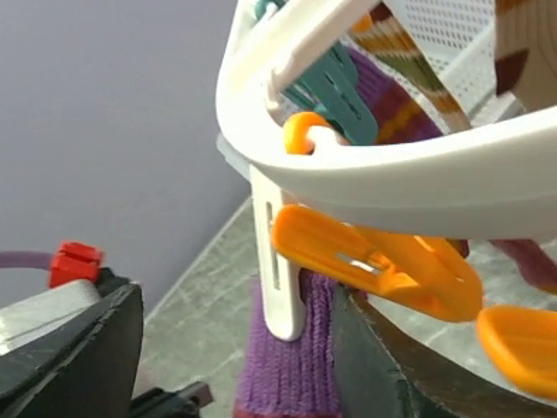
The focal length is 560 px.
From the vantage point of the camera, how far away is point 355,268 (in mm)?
143

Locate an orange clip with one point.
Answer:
(386, 265)

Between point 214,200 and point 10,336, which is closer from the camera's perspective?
point 10,336

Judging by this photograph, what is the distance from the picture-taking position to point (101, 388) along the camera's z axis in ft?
0.346

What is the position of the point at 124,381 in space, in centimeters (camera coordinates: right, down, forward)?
(-3.5, 3.9, 12.3)

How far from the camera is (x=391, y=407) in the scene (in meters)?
0.079

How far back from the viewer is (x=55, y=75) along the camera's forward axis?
68.0 cm

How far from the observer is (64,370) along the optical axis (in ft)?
0.285

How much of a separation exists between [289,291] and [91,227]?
0.669 meters

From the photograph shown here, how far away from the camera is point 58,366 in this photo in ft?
0.286

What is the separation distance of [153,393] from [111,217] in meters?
0.580

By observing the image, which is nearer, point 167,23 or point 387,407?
point 387,407

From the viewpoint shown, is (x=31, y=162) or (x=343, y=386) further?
(x=31, y=162)

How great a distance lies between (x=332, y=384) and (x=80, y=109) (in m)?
0.644

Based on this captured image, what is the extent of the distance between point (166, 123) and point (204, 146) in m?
0.071

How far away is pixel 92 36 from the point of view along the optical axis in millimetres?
691

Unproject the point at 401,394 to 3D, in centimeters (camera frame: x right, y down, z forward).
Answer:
(1.7, 2.6, 7.9)

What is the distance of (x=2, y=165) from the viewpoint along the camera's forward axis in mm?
675
